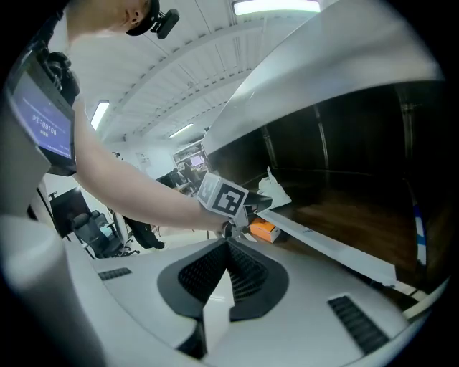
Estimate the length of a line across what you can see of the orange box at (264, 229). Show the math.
Real span ~ 15.7 cm
Edges: (251, 223), (277, 236)
Apparent span = sqrt((277 - 251)**2 + (236 - 223)**2) = 29 px
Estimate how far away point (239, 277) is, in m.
0.08
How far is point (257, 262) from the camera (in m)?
0.07
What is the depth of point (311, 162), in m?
0.45
